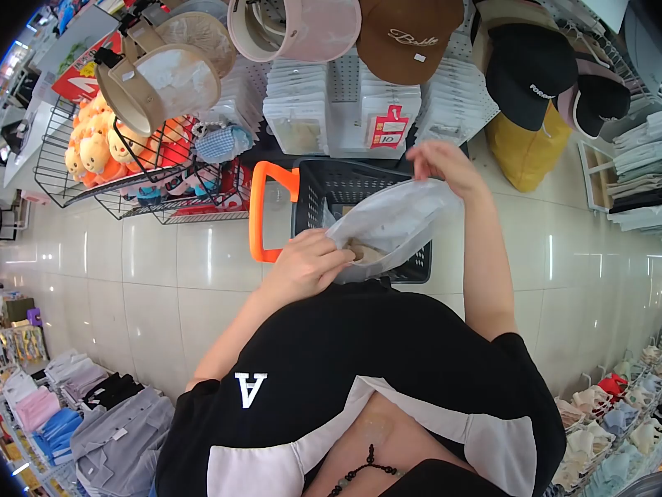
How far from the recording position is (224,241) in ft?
4.480

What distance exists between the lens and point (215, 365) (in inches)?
11.98

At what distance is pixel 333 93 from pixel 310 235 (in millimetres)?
765

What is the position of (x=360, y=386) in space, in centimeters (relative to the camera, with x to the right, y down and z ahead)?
(2.5, 11.8, 19.7)

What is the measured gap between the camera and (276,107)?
53.6 centimetres

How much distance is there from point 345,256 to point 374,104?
423 mm

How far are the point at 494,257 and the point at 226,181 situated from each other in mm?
1008

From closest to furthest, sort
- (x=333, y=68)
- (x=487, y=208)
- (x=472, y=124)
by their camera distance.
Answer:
(x=487, y=208)
(x=472, y=124)
(x=333, y=68)

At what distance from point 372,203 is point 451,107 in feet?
1.301

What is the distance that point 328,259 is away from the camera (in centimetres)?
30.3

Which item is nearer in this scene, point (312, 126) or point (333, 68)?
point (312, 126)

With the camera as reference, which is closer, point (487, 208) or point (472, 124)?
point (487, 208)

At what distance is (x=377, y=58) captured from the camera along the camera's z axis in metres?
0.398

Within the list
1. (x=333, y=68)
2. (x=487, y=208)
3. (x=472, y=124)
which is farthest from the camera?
(x=333, y=68)

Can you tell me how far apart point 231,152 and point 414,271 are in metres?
0.737

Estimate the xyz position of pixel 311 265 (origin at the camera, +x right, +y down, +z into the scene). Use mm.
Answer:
(-22, 20, 298)

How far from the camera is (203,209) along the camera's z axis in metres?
1.378

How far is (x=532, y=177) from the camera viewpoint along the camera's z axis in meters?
1.060

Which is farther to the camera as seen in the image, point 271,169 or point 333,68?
point 333,68

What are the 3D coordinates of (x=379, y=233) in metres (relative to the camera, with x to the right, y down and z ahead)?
(0.127, -0.039, 0.662)

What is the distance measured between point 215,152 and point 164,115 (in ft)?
0.943

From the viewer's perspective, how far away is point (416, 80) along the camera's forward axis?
1.328 ft

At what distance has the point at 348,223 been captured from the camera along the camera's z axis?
0.417 metres
